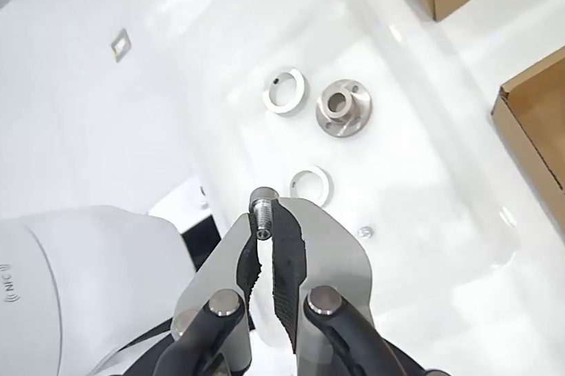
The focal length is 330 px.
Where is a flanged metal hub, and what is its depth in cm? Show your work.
Pixel: (343, 109)
Edges: (318, 125), (368, 92)
Size in pixels = sqrt((368 - 318)**2 + (125 - 92)**2) = 60 px
True size ~ 5.8 cm
Depth = focal length * true size / size in pixels = 330 * 5.8 / 60 = 31.9 cm
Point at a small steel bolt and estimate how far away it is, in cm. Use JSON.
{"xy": [263, 206], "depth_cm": 12.9}
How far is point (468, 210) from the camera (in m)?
0.281
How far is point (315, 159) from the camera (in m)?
0.347
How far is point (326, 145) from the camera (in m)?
0.340
